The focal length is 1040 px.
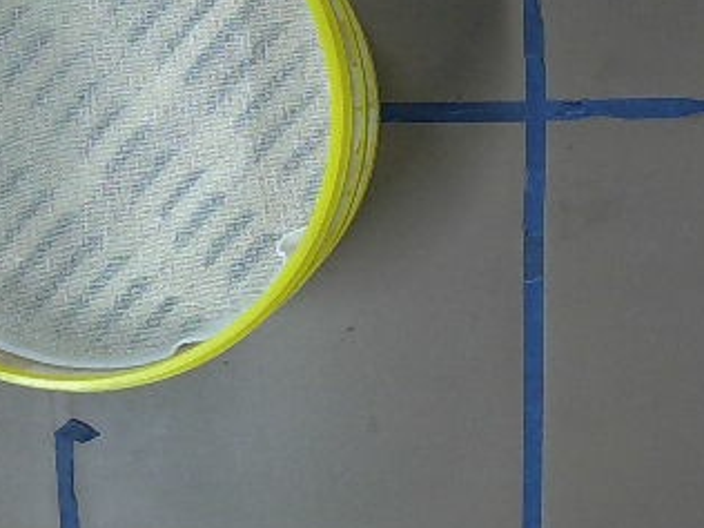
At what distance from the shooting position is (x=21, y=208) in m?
0.446

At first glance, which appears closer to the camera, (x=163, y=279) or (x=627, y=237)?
(x=163, y=279)

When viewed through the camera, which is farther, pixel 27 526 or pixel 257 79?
pixel 27 526

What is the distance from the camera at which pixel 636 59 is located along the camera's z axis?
49.2cm

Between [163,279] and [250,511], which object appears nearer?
[163,279]

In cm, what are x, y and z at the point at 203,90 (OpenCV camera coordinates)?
(-6.0, -7.1, 43.2)

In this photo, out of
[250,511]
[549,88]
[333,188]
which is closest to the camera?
[333,188]

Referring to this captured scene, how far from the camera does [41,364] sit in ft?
1.448

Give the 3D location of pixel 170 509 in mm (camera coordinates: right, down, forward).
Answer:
(-95, 130, 558)

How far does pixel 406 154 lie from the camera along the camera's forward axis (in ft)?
1.688

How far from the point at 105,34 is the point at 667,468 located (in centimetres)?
33.7

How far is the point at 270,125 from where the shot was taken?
430 mm

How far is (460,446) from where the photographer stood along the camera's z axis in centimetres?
53.0

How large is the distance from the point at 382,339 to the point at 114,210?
0.509ft

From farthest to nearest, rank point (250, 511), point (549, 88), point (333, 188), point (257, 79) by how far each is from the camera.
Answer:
1. point (250, 511)
2. point (549, 88)
3. point (257, 79)
4. point (333, 188)

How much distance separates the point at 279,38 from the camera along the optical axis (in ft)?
1.391

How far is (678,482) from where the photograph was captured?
51.6cm

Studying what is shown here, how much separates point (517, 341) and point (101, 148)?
221 mm

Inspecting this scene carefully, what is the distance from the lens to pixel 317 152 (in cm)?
42.7

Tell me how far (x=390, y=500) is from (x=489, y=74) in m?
0.224

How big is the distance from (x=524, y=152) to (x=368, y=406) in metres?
0.152

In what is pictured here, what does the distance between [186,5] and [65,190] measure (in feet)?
0.300

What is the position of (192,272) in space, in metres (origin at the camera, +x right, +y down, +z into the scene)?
(-0.066, 0.004, 0.439)
